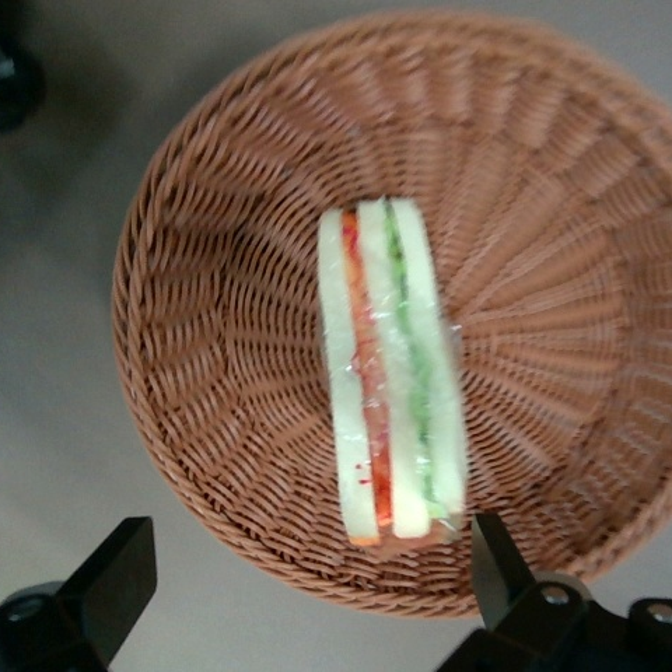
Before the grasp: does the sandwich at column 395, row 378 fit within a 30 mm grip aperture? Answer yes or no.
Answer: No.
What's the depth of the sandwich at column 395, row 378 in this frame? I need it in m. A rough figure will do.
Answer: 0.21 m.
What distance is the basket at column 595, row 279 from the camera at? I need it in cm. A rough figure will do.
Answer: 27 cm.
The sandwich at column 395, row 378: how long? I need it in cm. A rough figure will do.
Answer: 15 cm.
